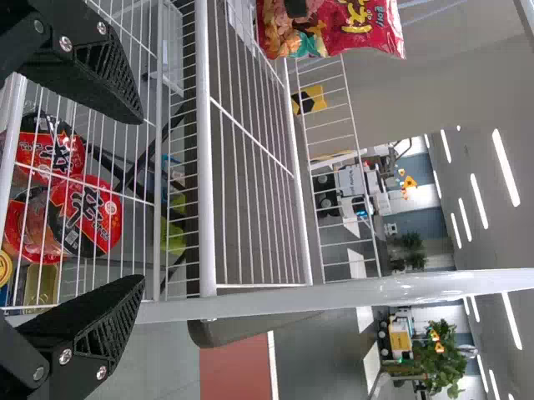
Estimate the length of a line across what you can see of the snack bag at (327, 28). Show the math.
Physical size ≈ 22.0 cm
Edges: (259, 29), (401, 28)
Apparent size = √((401 - 259)² + (29 - 28)²) = 142 px
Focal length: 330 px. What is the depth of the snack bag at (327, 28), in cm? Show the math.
Depth = focal length · physical size / apparent size = 330 · 22.0 / 142 = 51.1 cm
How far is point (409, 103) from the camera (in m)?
1.794
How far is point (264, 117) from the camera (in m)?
0.440
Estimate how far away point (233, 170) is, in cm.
32.4
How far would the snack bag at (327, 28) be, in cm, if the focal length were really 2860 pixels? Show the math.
Depth = focal length · physical size / apparent size = 2860 · 22.0 / 142 = 443.1 cm
